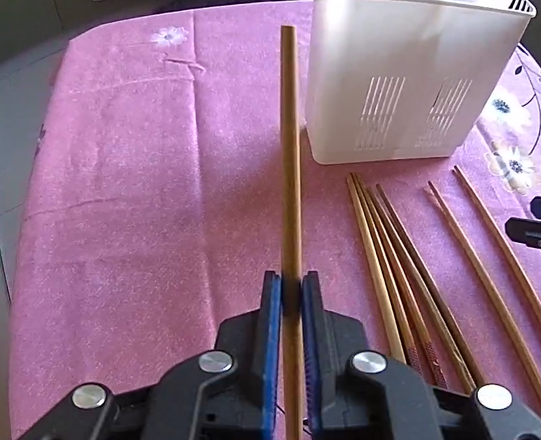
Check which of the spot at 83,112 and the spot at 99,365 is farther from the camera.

the spot at 83,112

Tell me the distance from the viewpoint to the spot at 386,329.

approx. 25.3 centimetres

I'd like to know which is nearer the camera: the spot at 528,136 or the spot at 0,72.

the spot at 528,136

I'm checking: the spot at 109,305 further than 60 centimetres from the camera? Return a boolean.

false

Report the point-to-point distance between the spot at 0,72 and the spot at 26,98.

approx. 27.1 centimetres

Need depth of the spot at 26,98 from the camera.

approx. 136.5 centimetres

